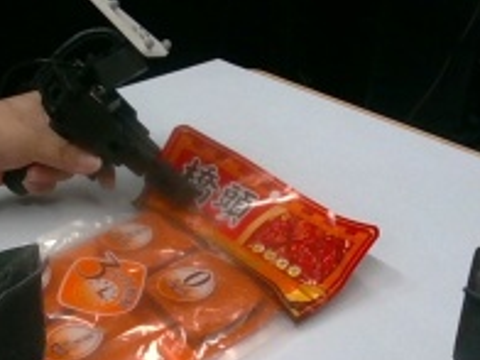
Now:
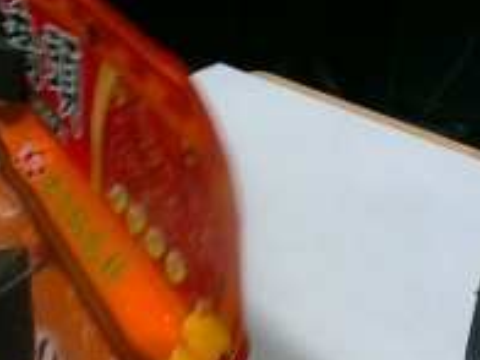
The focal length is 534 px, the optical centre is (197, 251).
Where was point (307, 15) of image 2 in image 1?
[295, 32]
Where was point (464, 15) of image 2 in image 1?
[440, 40]
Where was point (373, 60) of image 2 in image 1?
[355, 76]
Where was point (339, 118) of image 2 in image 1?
[325, 107]
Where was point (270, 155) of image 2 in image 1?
[264, 133]
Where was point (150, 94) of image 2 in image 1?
moved
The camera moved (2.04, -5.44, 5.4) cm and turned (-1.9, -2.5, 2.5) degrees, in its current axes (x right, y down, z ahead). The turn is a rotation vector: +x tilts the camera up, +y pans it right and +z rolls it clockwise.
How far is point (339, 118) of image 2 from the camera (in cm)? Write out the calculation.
Match in image 1: (325, 107)
Lens distortion: small
With the camera's turn undone = (325, 107) rotated by (1.9, 2.5, -2.5) degrees = (344, 80)
Shift in y = 80 - 118 = -38 px
Pixels from centre = 80 - 251 = -171 px
Depth = (focal length * move down - pixels from centre * move ahead) / shift = (534 * (-5.44) - (-171) * 5.4) / (-38) = (-2904.96 - (-923.4)) / (-38) = -1981.56 / (-38) = 52.1 cm
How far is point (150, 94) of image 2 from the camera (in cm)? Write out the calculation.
Match in image 1: it moved, so can't triangulate
Depth ≈ 15.8 cm
